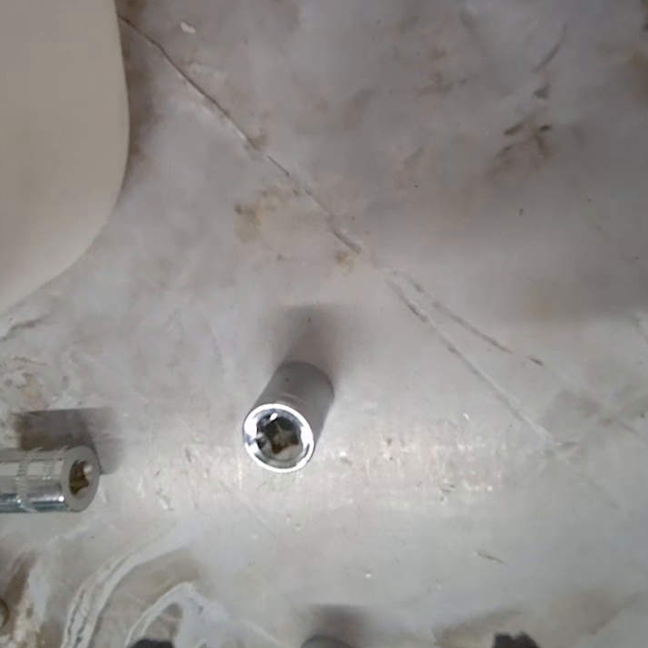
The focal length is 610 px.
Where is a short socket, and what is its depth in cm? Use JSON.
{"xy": [285, 418], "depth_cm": 13.5}
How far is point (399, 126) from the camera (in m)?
0.127
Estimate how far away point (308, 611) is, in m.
0.175
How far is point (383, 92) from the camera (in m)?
0.125
